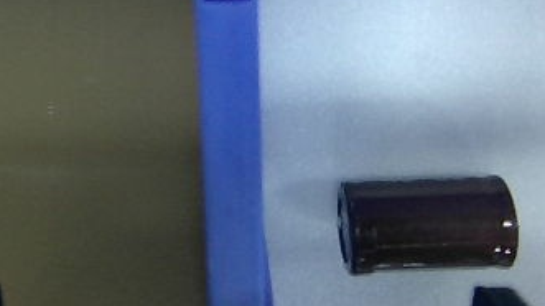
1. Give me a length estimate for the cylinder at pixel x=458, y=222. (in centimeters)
5.4
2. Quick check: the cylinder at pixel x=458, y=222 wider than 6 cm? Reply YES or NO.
NO
